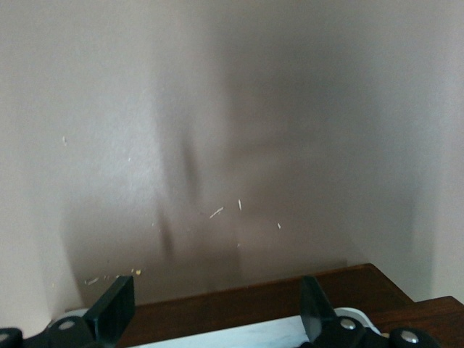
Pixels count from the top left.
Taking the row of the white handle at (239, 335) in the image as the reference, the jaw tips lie above it.
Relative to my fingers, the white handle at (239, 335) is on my right.
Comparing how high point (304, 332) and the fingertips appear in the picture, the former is lower.
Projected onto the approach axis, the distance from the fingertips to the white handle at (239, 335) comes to 5 centimetres.
